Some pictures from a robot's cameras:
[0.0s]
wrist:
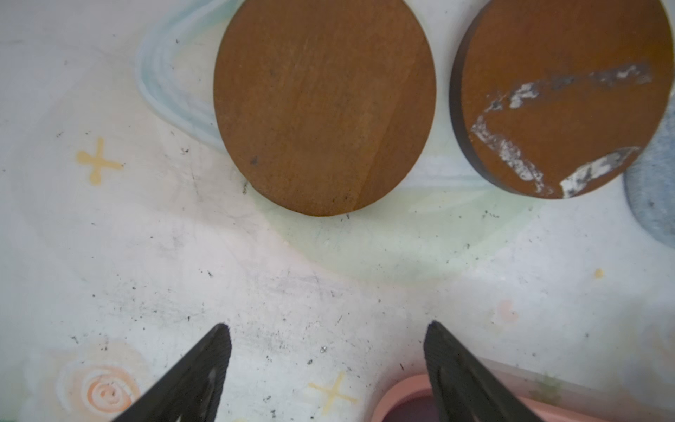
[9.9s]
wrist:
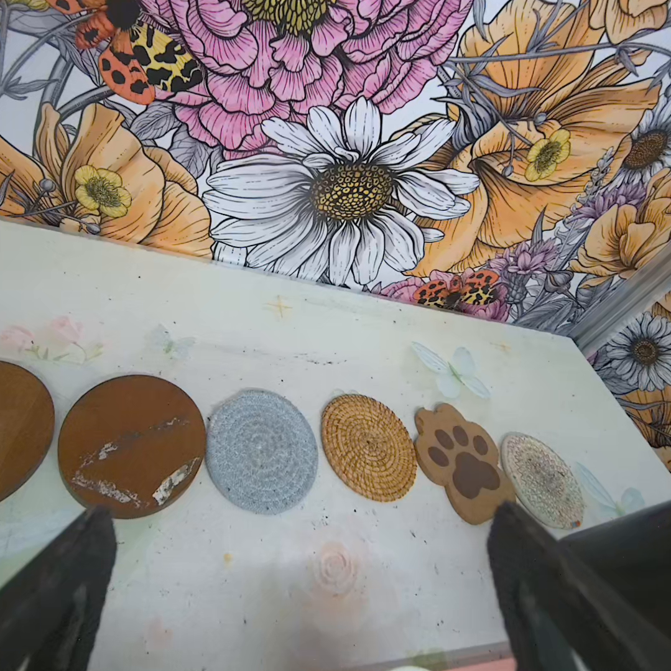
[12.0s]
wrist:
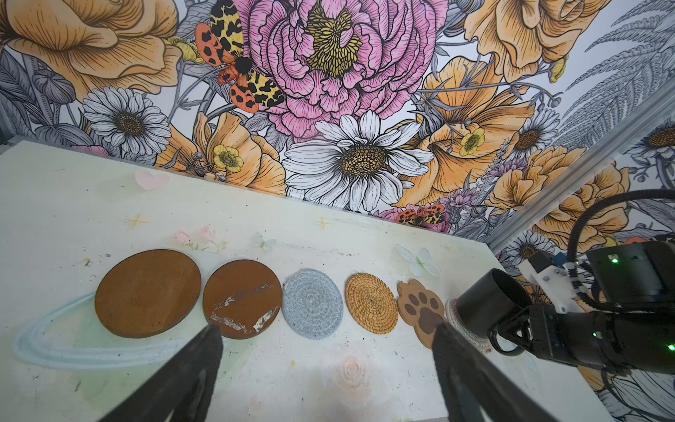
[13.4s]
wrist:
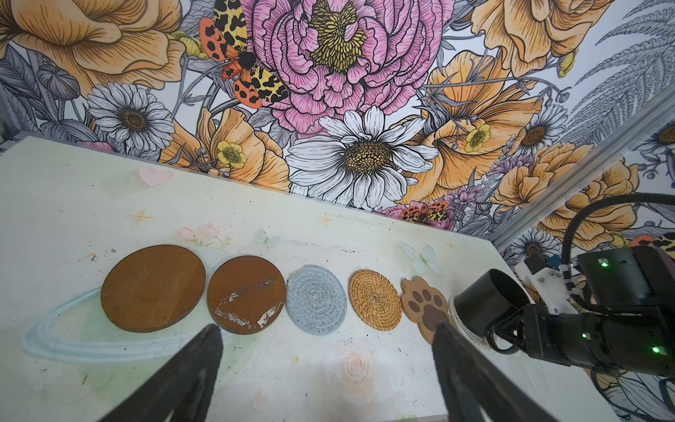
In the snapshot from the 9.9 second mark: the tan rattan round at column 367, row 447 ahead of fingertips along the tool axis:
24.8 cm
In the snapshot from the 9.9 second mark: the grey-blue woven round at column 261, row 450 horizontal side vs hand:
left
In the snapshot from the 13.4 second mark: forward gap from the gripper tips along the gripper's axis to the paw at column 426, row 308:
25.9 cm
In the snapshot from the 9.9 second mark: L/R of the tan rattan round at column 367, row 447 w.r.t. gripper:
right
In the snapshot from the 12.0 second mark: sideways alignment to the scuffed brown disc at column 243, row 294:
left: 12.0 cm
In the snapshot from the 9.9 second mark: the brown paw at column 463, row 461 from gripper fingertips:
41.7 cm
